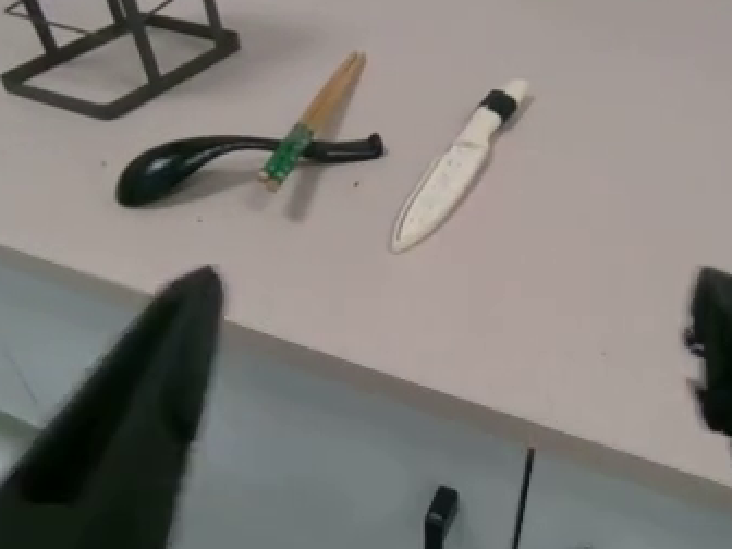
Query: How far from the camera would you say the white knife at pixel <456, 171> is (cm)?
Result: about 41.9 cm
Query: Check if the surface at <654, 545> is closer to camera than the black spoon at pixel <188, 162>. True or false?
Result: true
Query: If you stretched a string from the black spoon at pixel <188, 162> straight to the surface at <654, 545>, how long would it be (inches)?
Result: about 12.7 in
